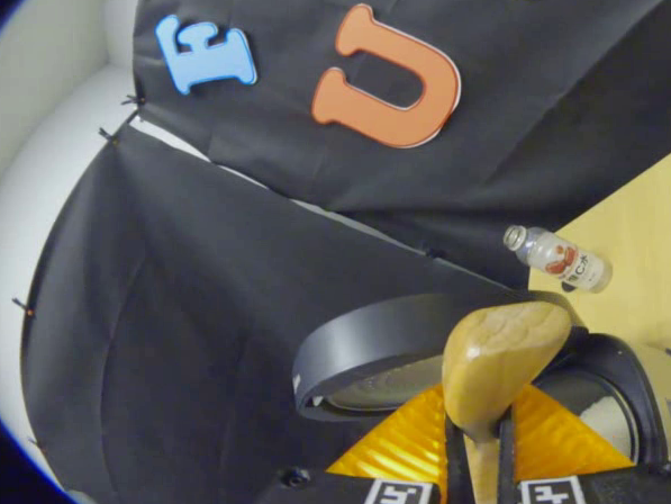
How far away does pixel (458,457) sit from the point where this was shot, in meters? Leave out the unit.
0.09
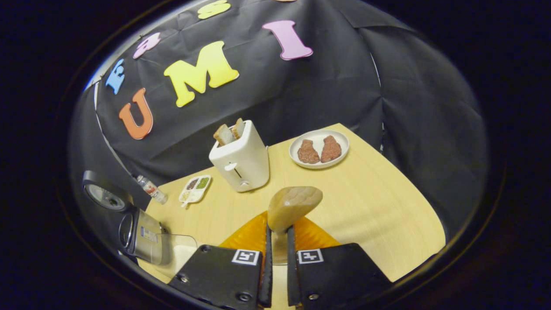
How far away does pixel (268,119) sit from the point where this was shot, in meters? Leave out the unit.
0.67
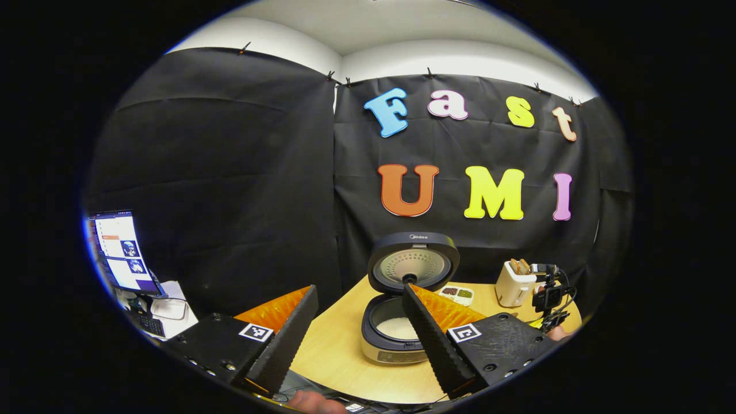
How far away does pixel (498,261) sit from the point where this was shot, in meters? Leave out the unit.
0.73
